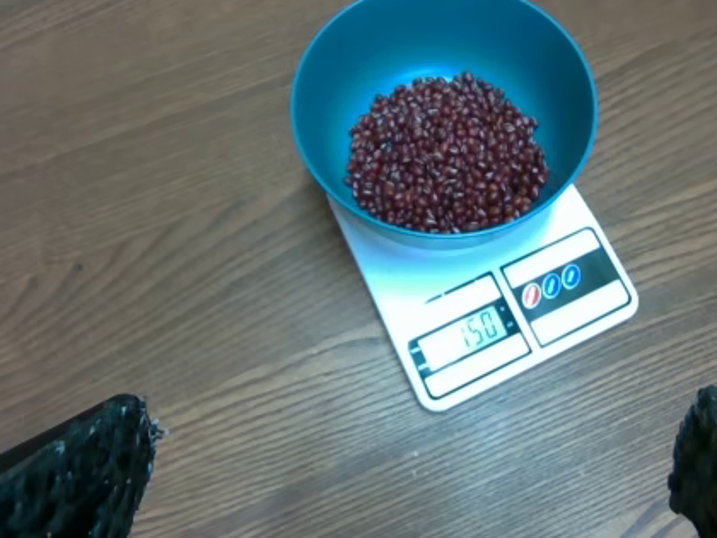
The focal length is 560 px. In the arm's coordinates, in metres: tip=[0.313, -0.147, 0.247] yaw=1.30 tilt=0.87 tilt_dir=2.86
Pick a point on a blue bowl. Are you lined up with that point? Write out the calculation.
Blue bowl: pixel (432, 28)
Spot straight below the gripper: (417, 464)
Error right in the image ≈ 0.007 m
Error up in the image ≈ 0.257 m
Image right, in the arm's axes = (cos(yaw), sin(yaw)) = (cos(1.30), sin(1.30)) = (0.267, 0.964)
Image up, in the arm's axes = (-sin(yaw), cos(yaw)) = (-0.964, 0.267)
Move = error right × image right + error up × image up = 0.007 × (0.267, 0.964) + 0.257 × (-0.964, 0.267) = (-0.246, 0.075) m
Target = tip + move = (0.313, -0.147) + (-0.246, 0.075) = (0.067, -0.072) m
Distance to move = √((-0.246)² + 0.075²) = 0.257 m
Lined up (within 0.02 m)? 0.257 ≥ 0.02, so no
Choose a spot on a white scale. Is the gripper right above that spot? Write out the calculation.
White scale: pixel (490, 306)
Spot straight below the gripper: (417, 464)
Error right in the image ≈ 0.044 m
Error up in the image ≈ 0.090 m
Image right, in the arm's axes = (cos(yaw), sin(yaw)) = (cos(1.30), sin(1.30)) = (0.267, 0.964)
Image up, in the arm's axes = (-sin(yaw), cos(yaw)) = (-0.964, 0.267)
Move = error right × image right + error up × image up = 0.044 × (0.267, 0.964) + 0.090 × (-0.964, 0.267) = (-0.075, 0.066) m
Target = tip + move = (0.313, -0.147) + (-0.075, 0.066) = (0.238, -0.081) m
Distance to move = √((-0.075)² + 0.066²) = 0.100 m
Lined up (within 0.02 m)? 0.100 ≥ 0.02, so no
